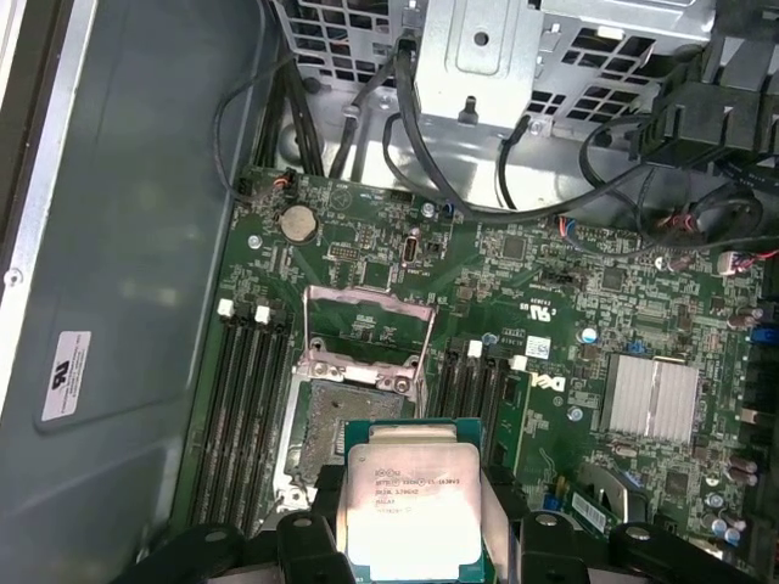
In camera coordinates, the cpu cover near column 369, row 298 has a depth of 27.3 centimetres.
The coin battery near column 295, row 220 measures 2.1 centimetres across.
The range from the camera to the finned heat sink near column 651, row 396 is 25.7 centimetres.
